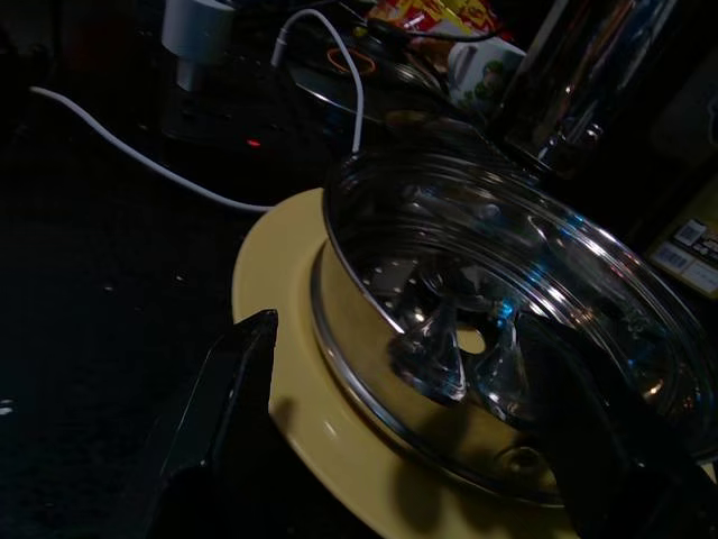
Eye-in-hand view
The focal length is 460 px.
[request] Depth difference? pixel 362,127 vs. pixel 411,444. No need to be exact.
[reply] 18 cm
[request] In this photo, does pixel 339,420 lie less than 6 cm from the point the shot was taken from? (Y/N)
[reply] N
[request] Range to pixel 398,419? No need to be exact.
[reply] 14 cm
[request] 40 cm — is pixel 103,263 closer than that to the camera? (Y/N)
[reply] Y
